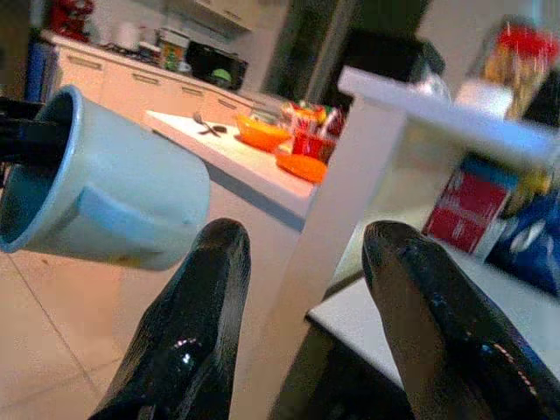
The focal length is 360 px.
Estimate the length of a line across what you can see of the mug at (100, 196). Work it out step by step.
Real span ~ 8.1 cm
Edge pixels: (92, 260), (111, 111)
Apparent span = sqrt((111 - 92)**2 + (260 - 111)**2) = 150 px
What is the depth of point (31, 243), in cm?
16.0
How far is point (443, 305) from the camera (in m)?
0.06
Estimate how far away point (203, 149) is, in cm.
78.4
